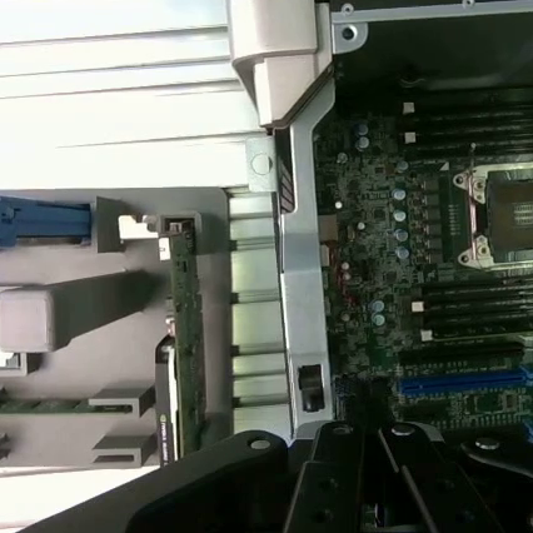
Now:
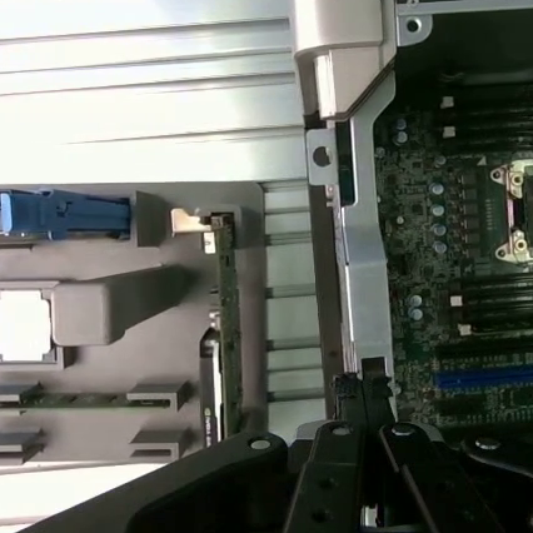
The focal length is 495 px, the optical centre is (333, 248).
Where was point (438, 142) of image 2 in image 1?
[400, 147]
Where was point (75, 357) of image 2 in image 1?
[39, 362]
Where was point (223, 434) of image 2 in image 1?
[179, 440]
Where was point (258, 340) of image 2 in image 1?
[222, 346]
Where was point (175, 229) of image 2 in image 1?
[123, 236]
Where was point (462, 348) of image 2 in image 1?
[426, 354]
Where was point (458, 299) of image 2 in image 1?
[419, 305]
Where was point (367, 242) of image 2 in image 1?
[304, 249]
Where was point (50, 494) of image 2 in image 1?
[15, 500]
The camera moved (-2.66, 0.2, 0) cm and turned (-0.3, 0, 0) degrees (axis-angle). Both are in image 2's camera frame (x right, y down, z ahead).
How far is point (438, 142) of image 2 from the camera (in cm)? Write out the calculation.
Match in image 1: (400, 147)
Lens distortion: small
Corrected for the turn = (400, 147) rotated by (0.3, 0, 0) degrees = (400, 144)
Parallax in x = 400 − 438 = -38 px
Pixels from centre = 400 − 333 = 67 px
Depth = (focal length × move right − pixels from centre × move ahead) / parallax = (495 × (-2.66) − 67 × 0) / (-38) = (-1316.7 − 0) / (-38) = -1316.7 / (-38) = 34.6 cm
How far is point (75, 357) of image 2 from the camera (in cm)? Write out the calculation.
Match in image 1: (39, 362)
Lens distortion: small
Corrected for the turn = (39, 362) rotated by (0.3, 0, 0) degrees = (39, 359)
Parallax in x = 39 − 75 = -36 px
Pixels from centre = 39 − 333 = -294 px
Depth = (focal length × move right − pixels from centre × move ahead) / parallax = (495 × (-2.66) − (-294) × 0) / (-36) = (-1316.7 − 0) / (-36) = -1316.7 / (-36) = 36.6 cm
